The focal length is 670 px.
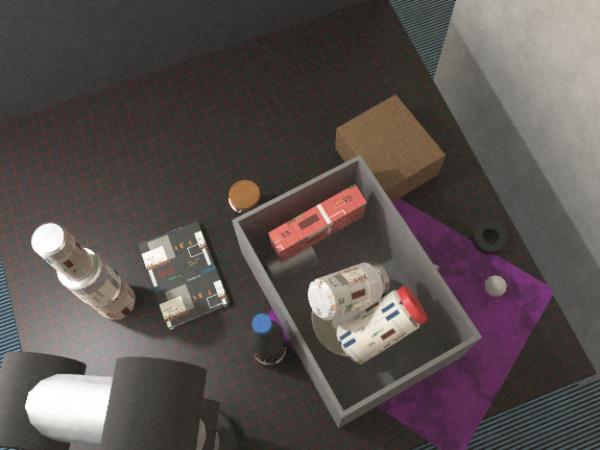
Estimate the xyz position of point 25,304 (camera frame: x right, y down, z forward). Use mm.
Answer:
(-534, 155, 1299)

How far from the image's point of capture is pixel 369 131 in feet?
4.34

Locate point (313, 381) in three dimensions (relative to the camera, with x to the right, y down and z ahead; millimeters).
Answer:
(24, 283, 1213)

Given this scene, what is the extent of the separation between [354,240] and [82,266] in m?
0.53

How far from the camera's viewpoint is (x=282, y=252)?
3.845ft

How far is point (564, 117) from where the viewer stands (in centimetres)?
143.8

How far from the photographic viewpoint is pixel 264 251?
1.32 m

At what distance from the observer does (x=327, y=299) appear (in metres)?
1.06

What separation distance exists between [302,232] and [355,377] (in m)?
0.29

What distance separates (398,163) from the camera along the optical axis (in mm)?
1297

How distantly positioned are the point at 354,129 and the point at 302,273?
0.991 feet

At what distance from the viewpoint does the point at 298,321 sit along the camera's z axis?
1.27 m

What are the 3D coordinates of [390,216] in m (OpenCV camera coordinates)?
(0.161, -0.016, 1.193)

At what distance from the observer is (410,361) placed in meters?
1.24

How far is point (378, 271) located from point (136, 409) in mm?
533

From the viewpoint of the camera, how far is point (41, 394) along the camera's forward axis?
0.80 m
